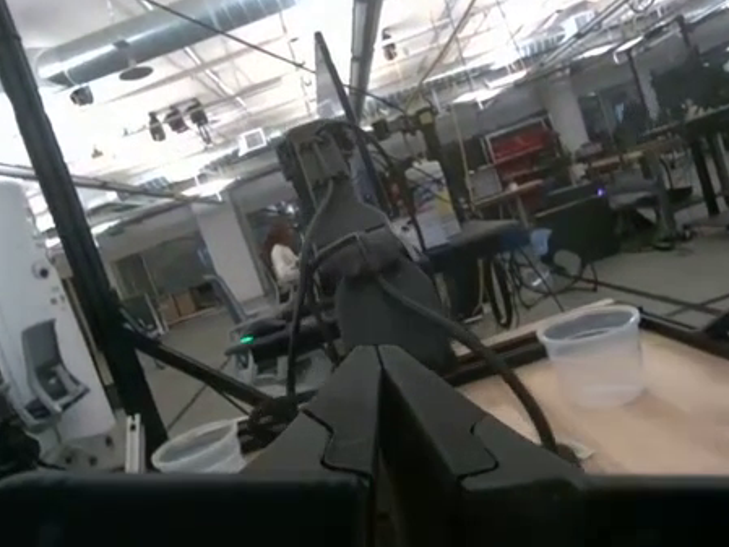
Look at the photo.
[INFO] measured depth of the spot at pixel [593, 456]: 19.5 inches
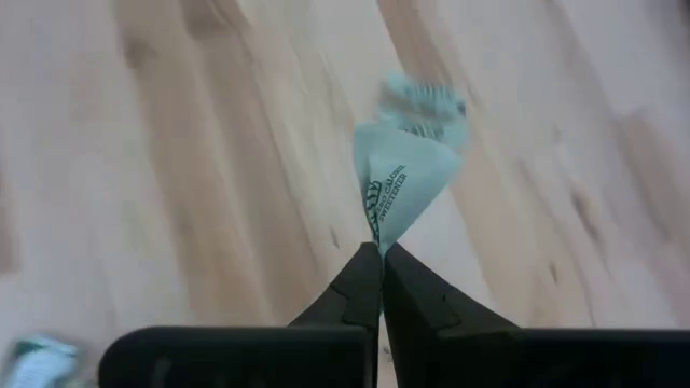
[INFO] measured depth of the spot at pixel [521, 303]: 8.5 inches
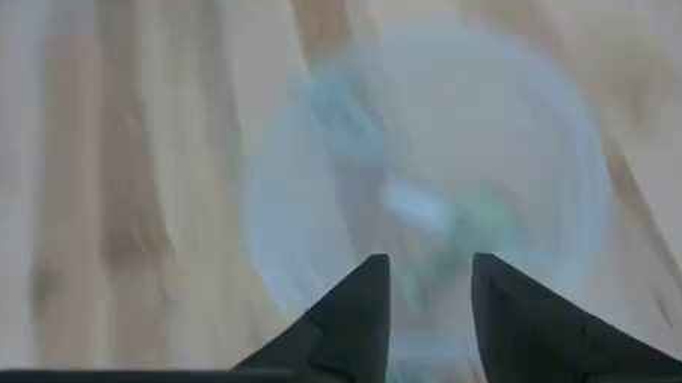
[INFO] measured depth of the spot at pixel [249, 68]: 11.3 inches
